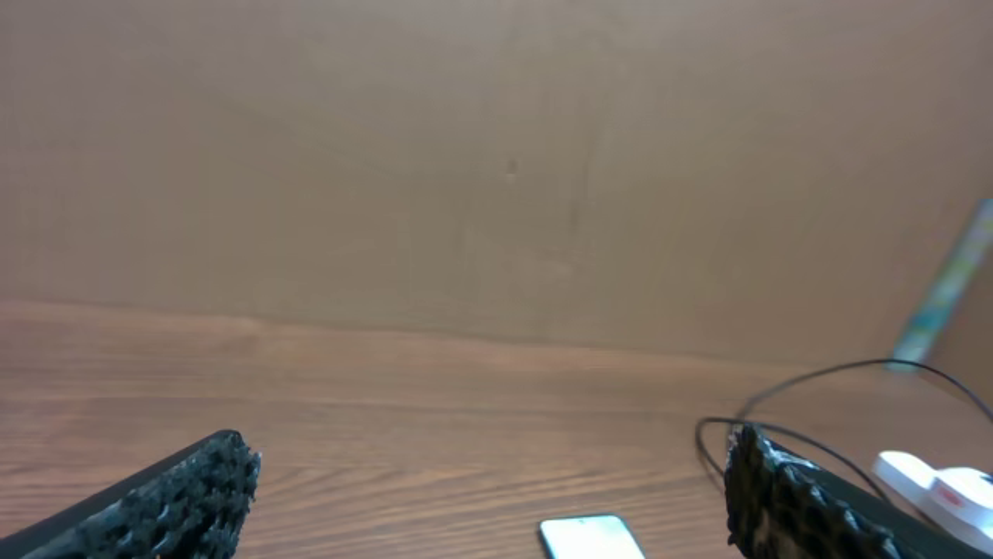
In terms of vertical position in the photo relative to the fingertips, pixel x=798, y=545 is further down.
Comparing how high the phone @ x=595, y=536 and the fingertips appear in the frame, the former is lower.
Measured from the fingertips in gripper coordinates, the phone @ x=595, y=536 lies 7.6 cm right, 28.1 cm down and 19.5 cm forward.
